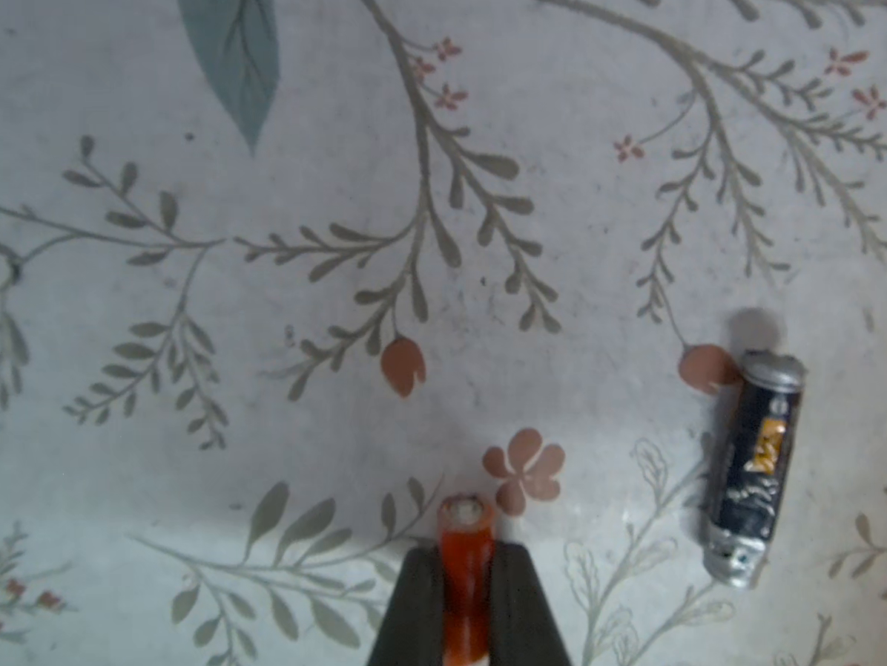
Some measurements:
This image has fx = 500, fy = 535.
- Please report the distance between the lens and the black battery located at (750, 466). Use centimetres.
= 8.9
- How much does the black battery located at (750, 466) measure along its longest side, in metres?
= 0.043
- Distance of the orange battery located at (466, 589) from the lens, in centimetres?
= 9.0
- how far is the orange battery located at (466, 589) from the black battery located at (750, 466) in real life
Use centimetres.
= 5.5
